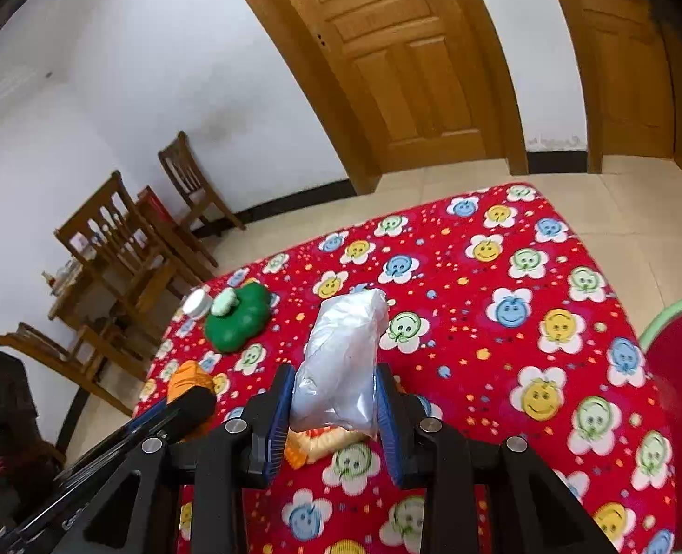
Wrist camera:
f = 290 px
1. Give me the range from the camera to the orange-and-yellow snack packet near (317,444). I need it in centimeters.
16.8 cm
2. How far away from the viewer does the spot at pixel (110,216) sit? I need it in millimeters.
915 mm
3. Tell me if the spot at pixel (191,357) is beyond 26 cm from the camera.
Yes
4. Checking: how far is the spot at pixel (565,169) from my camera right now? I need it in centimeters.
103.5 cm
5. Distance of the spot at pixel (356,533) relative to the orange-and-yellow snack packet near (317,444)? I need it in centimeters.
6.9 cm
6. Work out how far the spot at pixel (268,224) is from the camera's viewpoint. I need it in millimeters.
1977 mm
